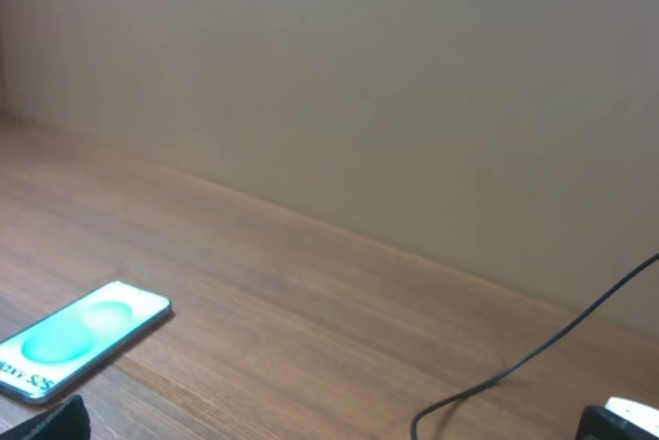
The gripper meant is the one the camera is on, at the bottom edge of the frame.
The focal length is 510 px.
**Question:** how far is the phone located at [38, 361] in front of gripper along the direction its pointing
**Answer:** The phone located at [38, 361] lies ahead of the gripper tips, along the gripper axis, by 21.4 centimeters.

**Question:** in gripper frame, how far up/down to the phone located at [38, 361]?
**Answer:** In the end effector's frame, the vertical correction needed to align with the phone located at [38, 361] is 15.1 centimeters down.

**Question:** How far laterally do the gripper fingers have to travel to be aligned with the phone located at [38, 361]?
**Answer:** Laterally, the phone located at [38, 361] lies away from the gripper tips by 21.0 centimeters to the left.

